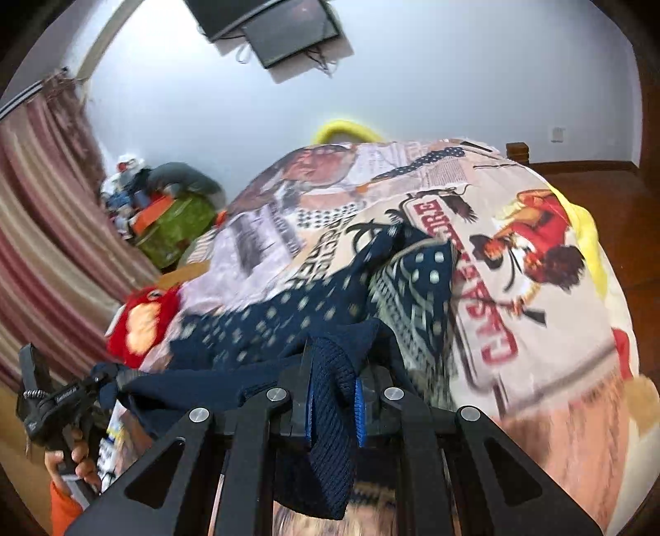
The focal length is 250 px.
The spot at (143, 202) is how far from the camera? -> Approx. 1145 millimeters.
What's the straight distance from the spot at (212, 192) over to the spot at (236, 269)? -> Approx. 1307 millimeters.
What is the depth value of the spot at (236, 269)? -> Approx. 519 millimeters.
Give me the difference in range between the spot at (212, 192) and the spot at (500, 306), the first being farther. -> Approx. 1304 millimeters.
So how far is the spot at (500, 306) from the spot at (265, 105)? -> Approx. 1377 millimeters.
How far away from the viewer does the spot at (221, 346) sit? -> Approx. 327 millimeters.
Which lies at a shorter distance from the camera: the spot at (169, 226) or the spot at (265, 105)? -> The spot at (265, 105).
